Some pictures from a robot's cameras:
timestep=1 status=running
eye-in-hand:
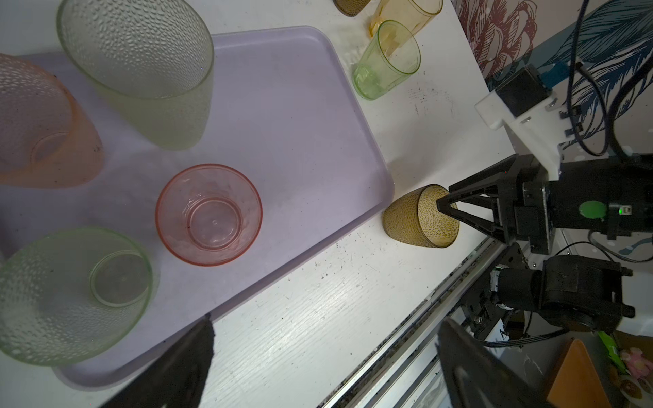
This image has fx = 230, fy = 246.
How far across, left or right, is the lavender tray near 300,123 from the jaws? Left: 29 mm
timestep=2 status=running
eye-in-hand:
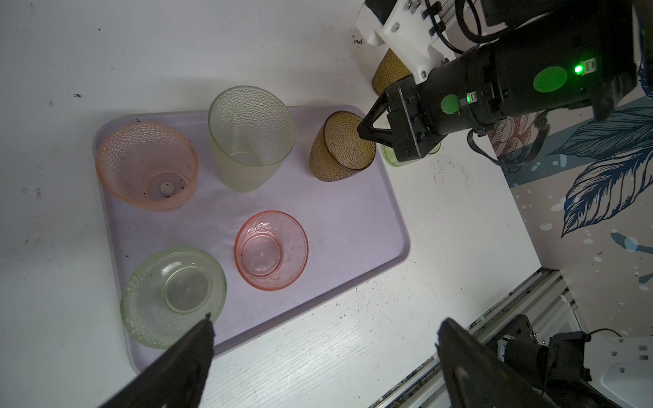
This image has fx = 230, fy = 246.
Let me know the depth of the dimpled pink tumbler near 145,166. 251 mm
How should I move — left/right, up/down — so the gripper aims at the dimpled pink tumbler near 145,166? Left: 194 mm, then up: 5 mm
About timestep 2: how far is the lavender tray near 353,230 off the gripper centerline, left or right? Right: 48 mm
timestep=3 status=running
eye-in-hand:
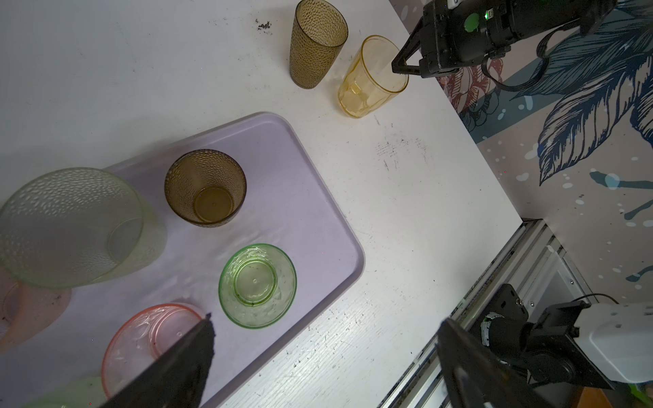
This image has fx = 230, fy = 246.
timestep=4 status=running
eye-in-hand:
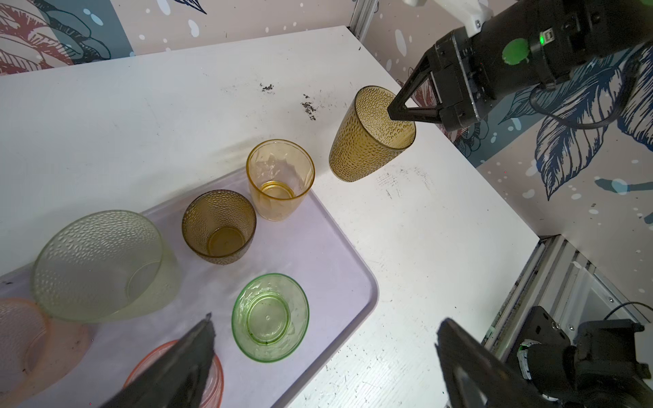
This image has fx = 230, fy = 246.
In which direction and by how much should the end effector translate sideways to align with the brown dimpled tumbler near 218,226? Left: 141 mm
